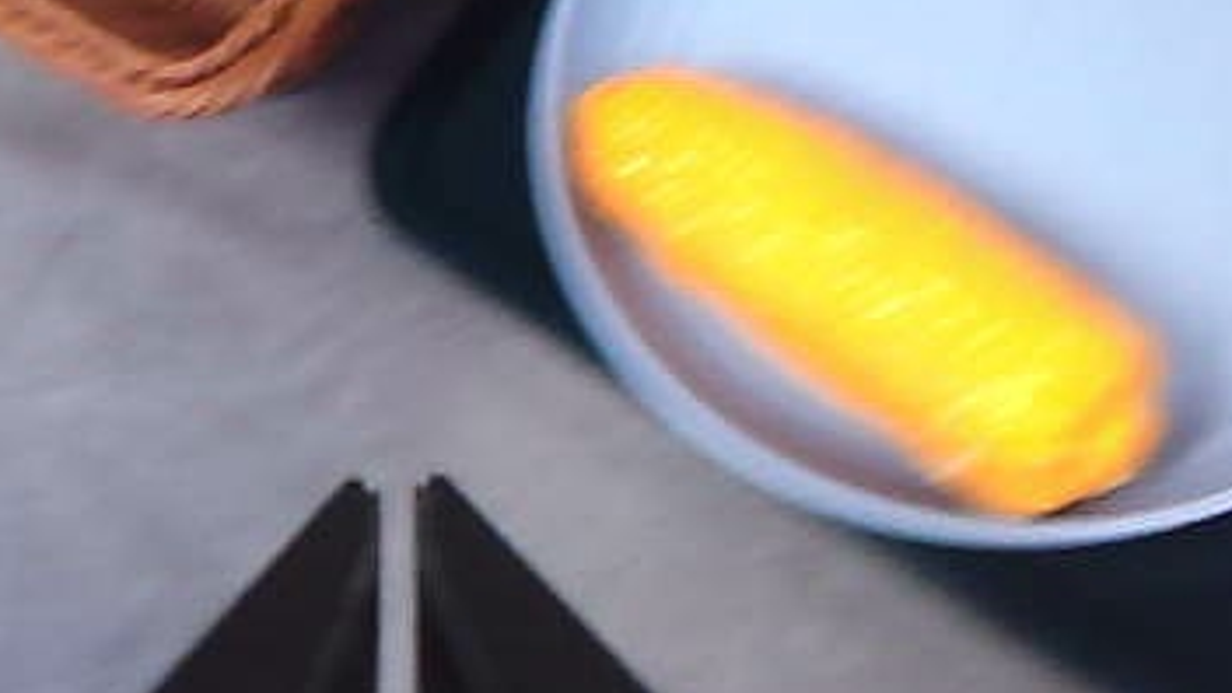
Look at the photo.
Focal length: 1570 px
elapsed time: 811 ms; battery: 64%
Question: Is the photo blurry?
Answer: Yes, it's blurry.

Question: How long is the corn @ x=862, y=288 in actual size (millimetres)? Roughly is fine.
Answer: 128 mm

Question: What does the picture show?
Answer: A blurry close-up of a yellow ear of corn in a pale, round dish on a greyish surface, with dark gripper fingers below and part of an orange-brown object at the top left.

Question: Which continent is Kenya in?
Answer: Africa

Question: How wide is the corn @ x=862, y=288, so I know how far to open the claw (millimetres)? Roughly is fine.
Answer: 48 mm

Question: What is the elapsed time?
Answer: 811 ms

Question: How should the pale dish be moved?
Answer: Keep it level and grip its rim.

